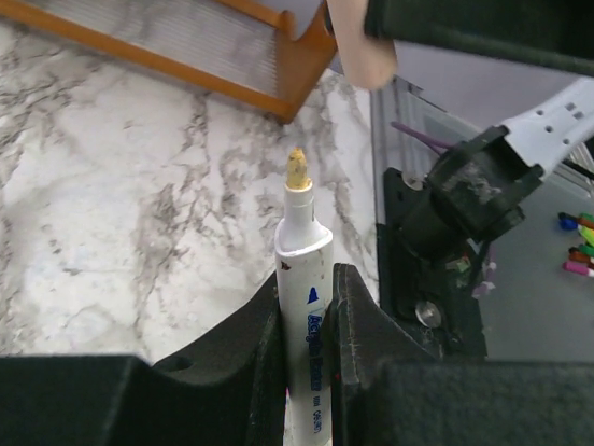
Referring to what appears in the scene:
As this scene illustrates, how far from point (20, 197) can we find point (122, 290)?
9.4 cm

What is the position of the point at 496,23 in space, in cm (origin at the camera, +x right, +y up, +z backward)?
(5.0, 5.0, -11.2)

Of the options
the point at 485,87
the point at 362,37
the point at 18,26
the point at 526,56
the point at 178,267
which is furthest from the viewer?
the point at 485,87

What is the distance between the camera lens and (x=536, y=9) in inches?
4.62

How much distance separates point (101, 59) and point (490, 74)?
1.782 feet

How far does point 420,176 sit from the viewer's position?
1.919 feet

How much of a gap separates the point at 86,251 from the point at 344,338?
0.949 ft

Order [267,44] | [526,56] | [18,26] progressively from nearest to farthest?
[526,56], [18,26], [267,44]

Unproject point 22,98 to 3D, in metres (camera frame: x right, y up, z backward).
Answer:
(-0.213, 0.097, -0.378)

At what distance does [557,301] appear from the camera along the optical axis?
1.872 ft

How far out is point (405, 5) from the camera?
9.7 cm

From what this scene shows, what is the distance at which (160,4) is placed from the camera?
1.713 ft

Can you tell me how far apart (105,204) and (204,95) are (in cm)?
17.4

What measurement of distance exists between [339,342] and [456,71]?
2.291 feet

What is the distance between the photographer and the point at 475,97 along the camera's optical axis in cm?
72.5

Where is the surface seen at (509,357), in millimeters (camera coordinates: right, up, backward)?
(222, -140, -470)

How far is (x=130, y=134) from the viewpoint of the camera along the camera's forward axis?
40.8 cm

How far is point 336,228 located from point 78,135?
238mm

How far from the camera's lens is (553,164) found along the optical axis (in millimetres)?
385

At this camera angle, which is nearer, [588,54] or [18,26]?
[588,54]

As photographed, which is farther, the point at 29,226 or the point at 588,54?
the point at 29,226

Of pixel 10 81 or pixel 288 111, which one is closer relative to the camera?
pixel 10 81

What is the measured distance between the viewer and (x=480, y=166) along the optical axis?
1.279ft
